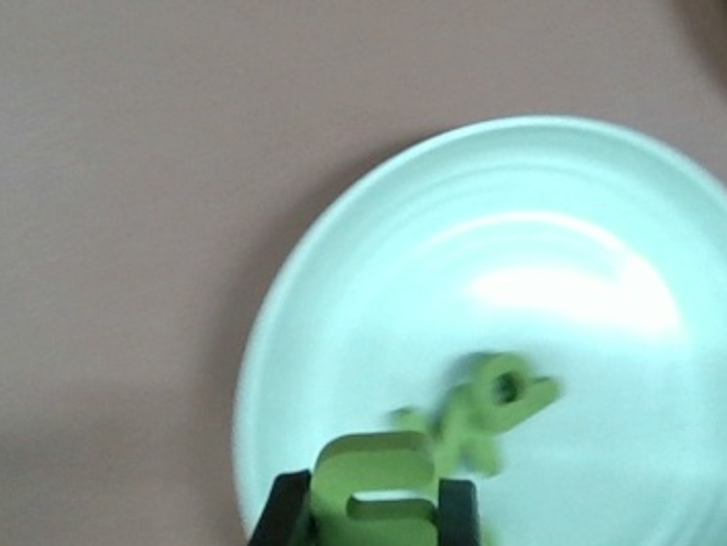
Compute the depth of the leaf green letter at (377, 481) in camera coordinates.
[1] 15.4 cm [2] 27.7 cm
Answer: 1
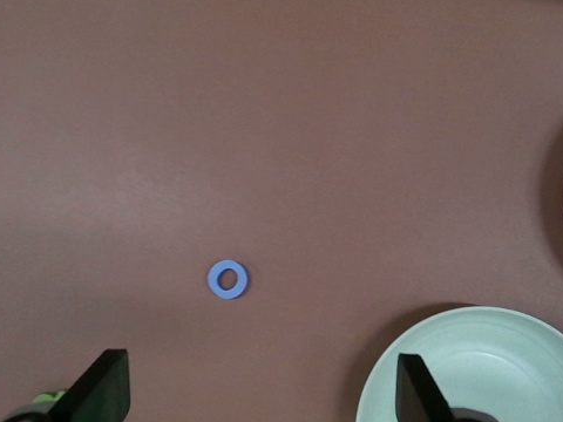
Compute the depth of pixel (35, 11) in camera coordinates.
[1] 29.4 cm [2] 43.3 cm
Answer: 2
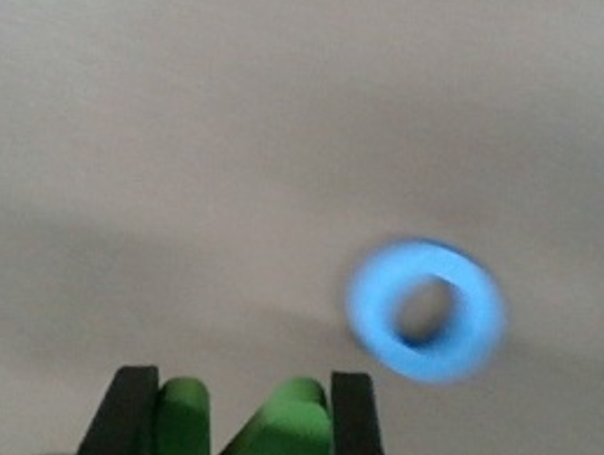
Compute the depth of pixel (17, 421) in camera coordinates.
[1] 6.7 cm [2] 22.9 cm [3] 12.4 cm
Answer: 2
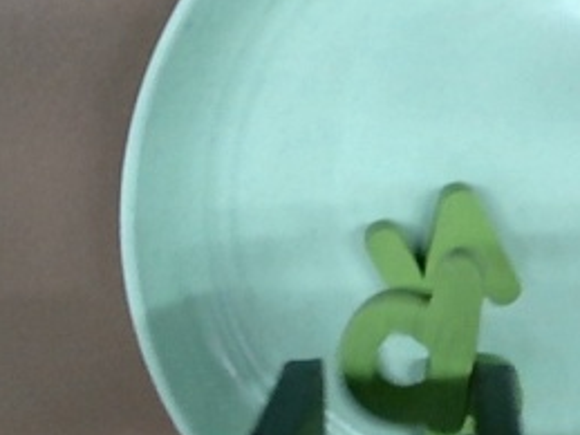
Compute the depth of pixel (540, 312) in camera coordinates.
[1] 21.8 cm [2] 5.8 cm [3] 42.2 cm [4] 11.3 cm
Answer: 1
